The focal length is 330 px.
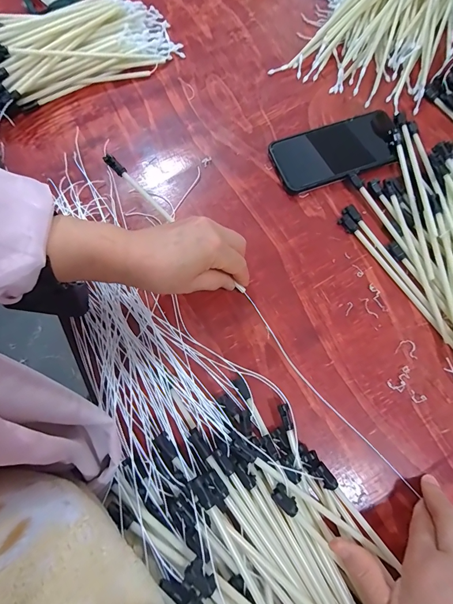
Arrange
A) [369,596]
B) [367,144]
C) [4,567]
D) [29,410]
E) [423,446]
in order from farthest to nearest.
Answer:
[367,144] > [423,446] > [369,596] > [29,410] > [4,567]

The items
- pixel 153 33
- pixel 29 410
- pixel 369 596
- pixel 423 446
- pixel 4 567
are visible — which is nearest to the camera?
pixel 4 567

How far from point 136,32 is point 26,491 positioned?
557 millimetres

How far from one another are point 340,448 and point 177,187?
0.346 m

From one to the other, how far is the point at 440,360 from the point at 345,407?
0.383 ft

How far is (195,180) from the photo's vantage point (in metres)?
0.411

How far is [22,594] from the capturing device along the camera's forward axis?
0.481 feet

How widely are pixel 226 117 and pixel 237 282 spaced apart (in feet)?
0.823

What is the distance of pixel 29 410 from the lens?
19.1cm

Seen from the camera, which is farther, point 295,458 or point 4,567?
point 295,458

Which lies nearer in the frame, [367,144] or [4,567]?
[4,567]

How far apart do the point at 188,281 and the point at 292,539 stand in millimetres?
236

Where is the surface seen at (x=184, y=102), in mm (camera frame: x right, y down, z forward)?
(-57, -273, 448)

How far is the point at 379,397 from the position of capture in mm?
334

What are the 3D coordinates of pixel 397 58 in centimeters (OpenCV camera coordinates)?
(23.8, -33.8, 45.2)

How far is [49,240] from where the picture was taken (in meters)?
0.253

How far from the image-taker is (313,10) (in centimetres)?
50.6

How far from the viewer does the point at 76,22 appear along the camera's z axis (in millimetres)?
427

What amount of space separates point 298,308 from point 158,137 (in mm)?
286

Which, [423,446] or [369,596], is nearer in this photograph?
[369,596]

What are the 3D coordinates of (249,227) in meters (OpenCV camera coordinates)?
(0.027, -0.089, 0.393)

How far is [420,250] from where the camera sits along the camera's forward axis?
367 mm

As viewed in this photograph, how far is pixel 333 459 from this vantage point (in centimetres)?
31.7
